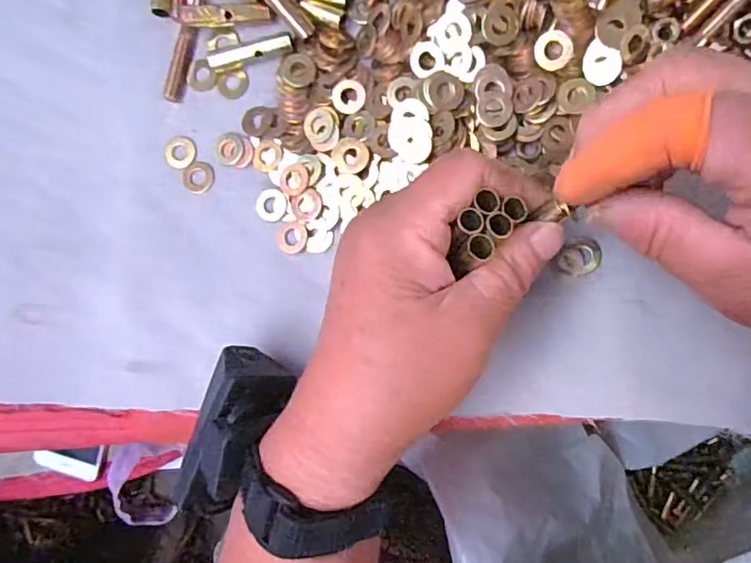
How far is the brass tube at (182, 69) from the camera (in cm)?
28.7
